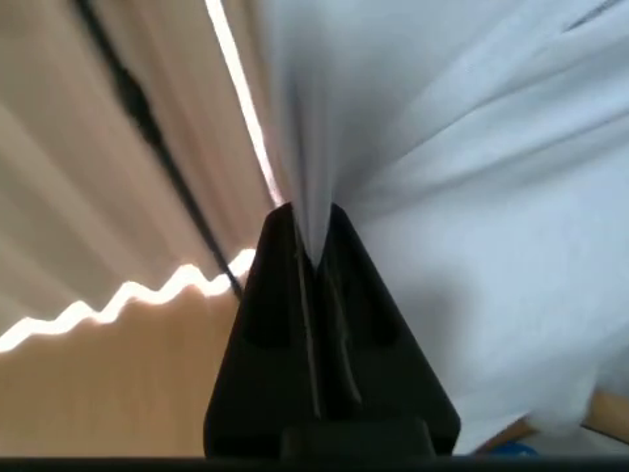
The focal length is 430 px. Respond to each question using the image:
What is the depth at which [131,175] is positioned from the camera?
0.89 m

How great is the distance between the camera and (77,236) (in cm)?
99.5

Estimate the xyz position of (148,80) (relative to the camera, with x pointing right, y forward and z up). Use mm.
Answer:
(-295, 730, 276)

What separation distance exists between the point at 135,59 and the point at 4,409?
116.5 cm

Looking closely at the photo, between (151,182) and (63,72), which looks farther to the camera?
(151,182)

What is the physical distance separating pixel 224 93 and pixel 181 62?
9.9 centimetres

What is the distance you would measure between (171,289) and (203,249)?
0.24 m

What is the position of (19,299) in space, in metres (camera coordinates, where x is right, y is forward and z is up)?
(-0.825, 1.107, -0.178)

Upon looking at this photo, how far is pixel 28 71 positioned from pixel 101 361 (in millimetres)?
890

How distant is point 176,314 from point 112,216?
425 millimetres

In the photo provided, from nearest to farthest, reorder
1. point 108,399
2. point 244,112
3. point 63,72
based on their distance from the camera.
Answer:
point 63,72, point 244,112, point 108,399

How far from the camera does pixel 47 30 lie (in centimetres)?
61.8

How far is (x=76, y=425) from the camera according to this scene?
114.8 cm

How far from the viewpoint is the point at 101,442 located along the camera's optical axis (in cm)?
111.5

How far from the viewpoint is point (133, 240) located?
3.477 ft

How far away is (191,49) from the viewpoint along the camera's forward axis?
70.9cm

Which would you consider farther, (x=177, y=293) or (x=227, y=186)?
(x=177, y=293)

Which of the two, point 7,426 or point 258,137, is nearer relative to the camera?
point 258,137

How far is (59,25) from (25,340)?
111.6 cm

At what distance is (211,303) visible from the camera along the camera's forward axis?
1280 millimetres

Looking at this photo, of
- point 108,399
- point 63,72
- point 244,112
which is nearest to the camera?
point 63,72

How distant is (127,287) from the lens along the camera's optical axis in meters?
1.23

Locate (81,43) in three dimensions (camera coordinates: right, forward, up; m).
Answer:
(-0.364, 0.631, 0.301)
